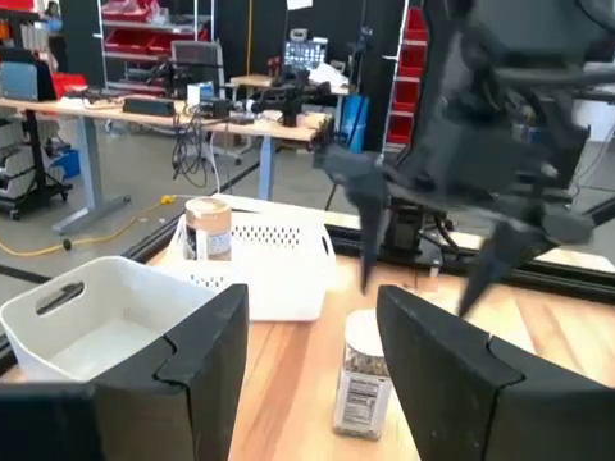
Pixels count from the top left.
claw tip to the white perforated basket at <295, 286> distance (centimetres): 37.2
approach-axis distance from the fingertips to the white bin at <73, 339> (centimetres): 27.7
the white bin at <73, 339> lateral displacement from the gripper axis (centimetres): 22.8 left
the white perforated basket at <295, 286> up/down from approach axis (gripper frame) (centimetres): 16.4 down
